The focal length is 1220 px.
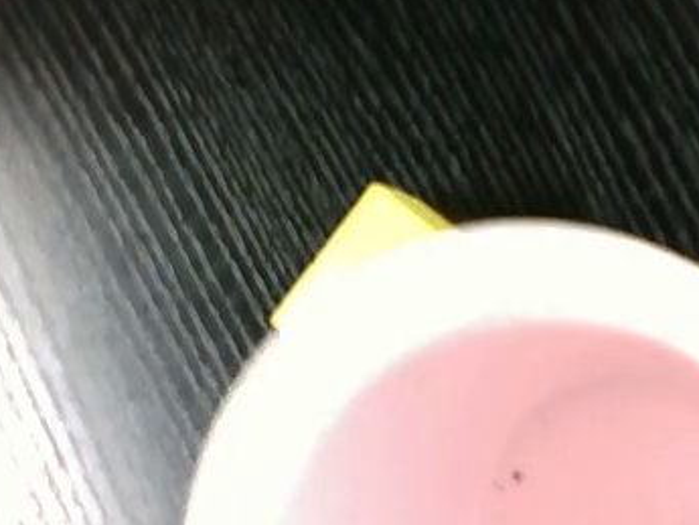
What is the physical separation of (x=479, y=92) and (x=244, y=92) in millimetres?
60

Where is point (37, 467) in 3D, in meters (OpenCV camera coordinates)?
(-0.079, 0.052, 0.319)

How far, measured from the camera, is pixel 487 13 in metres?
0.295

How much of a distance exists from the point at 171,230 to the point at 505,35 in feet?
0.319

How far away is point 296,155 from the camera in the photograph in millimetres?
307

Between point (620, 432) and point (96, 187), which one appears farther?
point (96, 187)

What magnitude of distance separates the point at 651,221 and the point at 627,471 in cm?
5.9

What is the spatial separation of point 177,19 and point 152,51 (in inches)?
0.41

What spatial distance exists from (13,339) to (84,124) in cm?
5.8

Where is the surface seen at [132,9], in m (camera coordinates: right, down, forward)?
(-0.056, -0.066, 0.322)

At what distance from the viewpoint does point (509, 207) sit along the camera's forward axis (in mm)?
289

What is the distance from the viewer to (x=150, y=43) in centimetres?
32.0

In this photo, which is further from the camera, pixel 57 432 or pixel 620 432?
pixel 57 432

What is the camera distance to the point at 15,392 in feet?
1.058

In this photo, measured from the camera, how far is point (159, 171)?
0.317 meters

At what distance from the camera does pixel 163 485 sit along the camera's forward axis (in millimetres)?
311

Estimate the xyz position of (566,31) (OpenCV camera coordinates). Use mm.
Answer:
(51, -55, 289)

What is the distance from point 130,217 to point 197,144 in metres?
0.026

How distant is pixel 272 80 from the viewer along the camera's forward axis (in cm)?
31.0

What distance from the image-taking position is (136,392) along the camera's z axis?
1.031 feet
